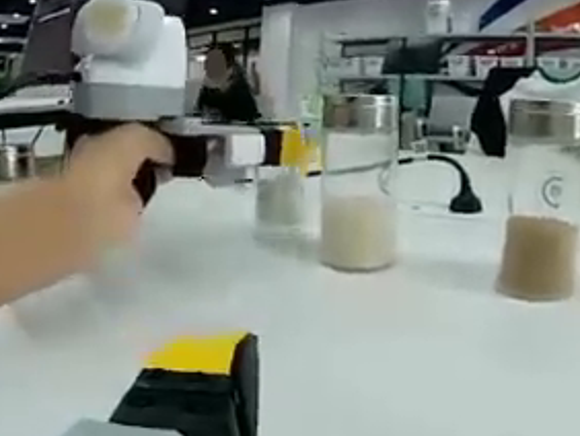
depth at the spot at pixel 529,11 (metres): 4.134
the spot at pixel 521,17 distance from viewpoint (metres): 4.212
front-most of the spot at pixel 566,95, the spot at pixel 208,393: spot at pixel 208,393
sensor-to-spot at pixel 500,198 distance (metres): 0.518
